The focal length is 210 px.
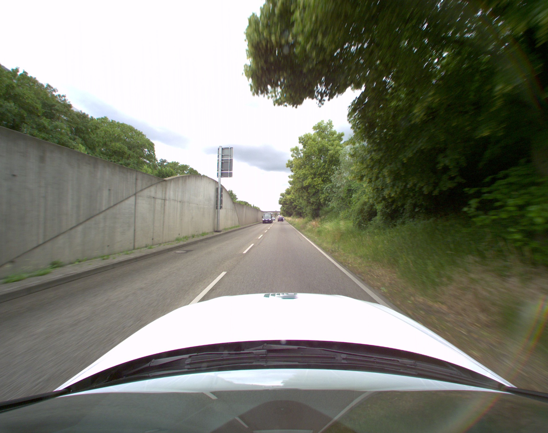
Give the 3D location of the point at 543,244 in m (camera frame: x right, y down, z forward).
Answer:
(4.01, 0.44, 3.10)

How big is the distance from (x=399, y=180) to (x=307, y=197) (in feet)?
55.7

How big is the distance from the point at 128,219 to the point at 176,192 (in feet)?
13.1

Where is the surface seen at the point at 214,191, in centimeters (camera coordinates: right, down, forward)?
(-577, -218, 1877)

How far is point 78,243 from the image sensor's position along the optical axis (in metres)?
6.16

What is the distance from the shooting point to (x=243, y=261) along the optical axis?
23.3 feet

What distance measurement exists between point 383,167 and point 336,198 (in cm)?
1307

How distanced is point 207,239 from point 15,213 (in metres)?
9.60

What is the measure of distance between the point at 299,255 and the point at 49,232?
24.3ft

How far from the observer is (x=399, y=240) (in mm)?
6073

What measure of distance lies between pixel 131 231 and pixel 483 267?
10743mm

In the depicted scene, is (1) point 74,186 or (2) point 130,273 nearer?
(2) point 130,273

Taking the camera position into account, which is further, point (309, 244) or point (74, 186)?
point (309, 244)

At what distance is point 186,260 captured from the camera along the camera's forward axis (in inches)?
286

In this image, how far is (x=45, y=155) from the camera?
5256 millimetres

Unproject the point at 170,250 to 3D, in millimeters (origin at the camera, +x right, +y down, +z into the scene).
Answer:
(-4872, 1545, 9273)

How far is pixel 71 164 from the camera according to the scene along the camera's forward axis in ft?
19.5

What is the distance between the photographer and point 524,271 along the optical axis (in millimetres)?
3165

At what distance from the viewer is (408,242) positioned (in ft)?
19.0

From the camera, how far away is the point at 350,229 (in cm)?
1028

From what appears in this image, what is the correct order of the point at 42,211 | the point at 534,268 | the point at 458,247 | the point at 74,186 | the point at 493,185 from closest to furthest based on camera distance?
1. the point at 534,268
2. the point at 493,185
3. the point at 458,247
4. the point at 42,211
5. the point at 74,186

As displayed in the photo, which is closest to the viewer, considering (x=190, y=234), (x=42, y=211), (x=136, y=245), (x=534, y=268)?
(x=534, y=268)

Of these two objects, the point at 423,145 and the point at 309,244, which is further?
the point at 309,244
